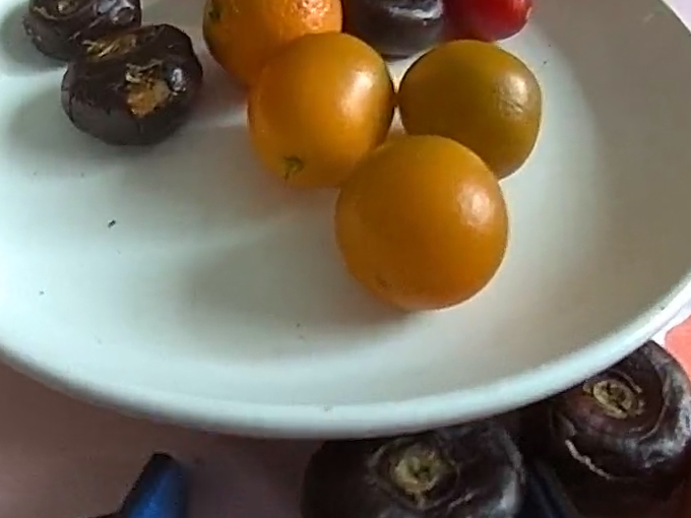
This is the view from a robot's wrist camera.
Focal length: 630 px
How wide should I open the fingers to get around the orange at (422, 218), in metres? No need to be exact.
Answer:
0.03 metres or so.
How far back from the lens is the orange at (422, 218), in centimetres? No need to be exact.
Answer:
Depth: 12 centimetres.
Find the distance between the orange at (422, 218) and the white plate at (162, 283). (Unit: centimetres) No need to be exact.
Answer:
The distance is about 6 centimetres.
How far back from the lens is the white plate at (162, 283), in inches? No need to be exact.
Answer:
The camera is 6 inches from the white plate at (162, 283).
